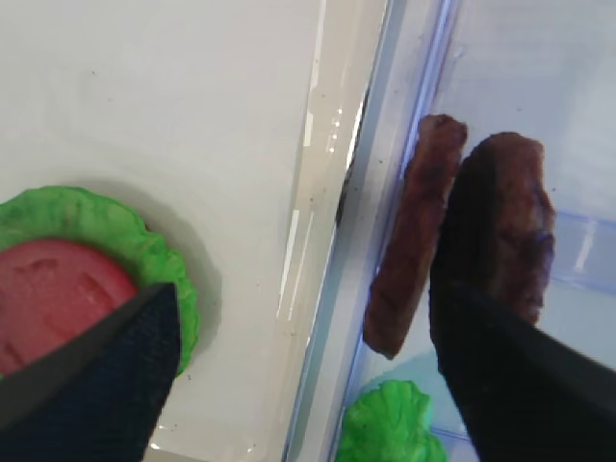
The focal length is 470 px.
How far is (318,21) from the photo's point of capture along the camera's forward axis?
0.687 feet

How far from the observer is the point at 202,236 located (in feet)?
0.777

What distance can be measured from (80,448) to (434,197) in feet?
0.340

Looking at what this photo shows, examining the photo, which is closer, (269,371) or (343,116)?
(343,116)

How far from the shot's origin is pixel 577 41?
7.99 inches

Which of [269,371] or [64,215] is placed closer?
[64,215]

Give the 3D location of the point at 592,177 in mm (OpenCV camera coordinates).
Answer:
(127, -17, 214)

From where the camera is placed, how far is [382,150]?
8.71 inches

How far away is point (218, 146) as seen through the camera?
0.742 feet

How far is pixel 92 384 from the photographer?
78 mm

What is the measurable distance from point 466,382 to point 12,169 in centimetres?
23.8

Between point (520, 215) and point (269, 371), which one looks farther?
point (269, 371)

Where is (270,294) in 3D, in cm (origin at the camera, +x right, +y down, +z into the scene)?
(-2.0, 4.0, 24.0)

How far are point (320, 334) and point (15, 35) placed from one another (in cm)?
20.8

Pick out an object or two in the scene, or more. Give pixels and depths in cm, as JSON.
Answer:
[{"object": "darker patty", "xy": [516, 222], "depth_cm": 13.1}]

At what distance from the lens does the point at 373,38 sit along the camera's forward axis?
209mm

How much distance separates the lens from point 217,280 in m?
0.241

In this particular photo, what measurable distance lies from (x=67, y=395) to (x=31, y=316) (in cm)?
18.2
